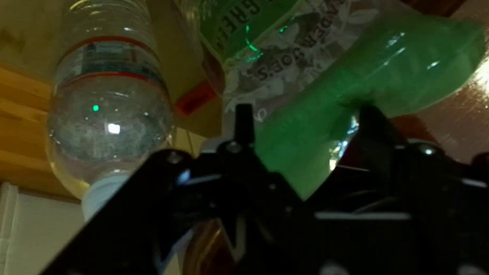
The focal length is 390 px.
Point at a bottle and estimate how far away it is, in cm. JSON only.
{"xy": [110, 114], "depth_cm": 17.7}
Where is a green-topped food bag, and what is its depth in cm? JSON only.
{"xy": [313, 45], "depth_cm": 16.6}
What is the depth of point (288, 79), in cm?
16.6
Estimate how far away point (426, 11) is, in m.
0.208
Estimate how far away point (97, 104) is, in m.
0.178
